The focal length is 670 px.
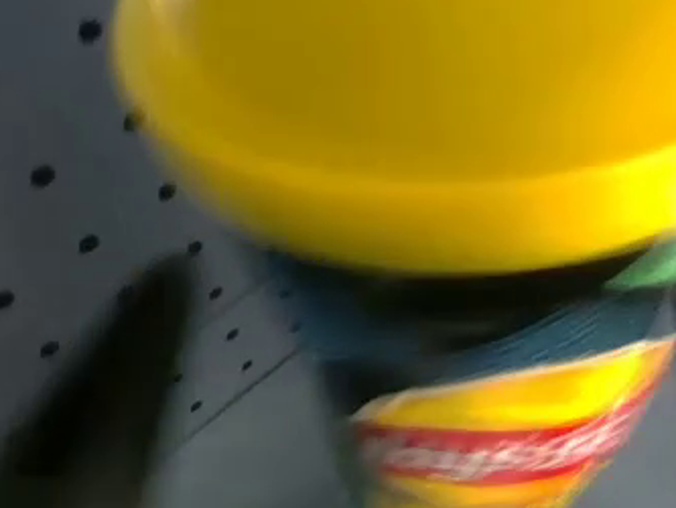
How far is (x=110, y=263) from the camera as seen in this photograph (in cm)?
22.0

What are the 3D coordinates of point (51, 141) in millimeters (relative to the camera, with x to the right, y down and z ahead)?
(-77, -30, 189)

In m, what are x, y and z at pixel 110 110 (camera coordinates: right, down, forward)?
(-0.063, -0.040, 0.195)

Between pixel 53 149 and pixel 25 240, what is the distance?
2.9 centimetres

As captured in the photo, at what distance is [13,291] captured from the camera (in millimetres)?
207

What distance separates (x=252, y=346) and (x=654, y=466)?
0.532 ft

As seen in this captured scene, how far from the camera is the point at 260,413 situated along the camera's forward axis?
0.916 ft

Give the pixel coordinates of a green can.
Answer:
(492,443)

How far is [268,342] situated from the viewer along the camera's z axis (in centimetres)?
28.1

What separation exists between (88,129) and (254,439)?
14.1 centimetres

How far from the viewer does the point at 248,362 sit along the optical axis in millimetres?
281

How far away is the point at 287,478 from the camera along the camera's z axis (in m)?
0.260

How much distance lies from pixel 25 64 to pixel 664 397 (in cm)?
24.2

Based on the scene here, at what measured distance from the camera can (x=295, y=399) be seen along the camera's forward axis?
28.0 cm

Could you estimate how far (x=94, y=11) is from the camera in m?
0.176
